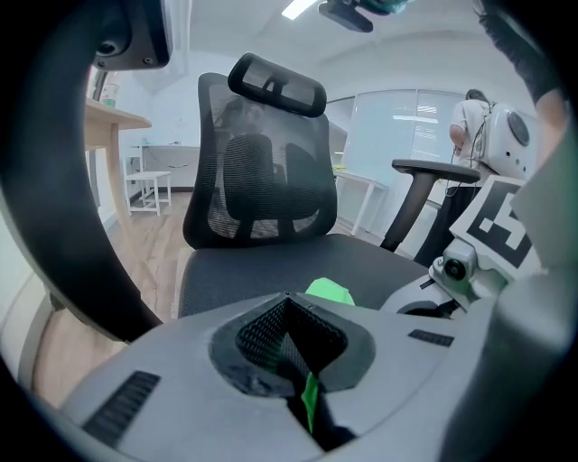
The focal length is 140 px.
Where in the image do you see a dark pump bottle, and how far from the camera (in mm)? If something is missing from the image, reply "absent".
absent
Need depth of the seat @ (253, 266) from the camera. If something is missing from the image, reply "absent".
252 mm
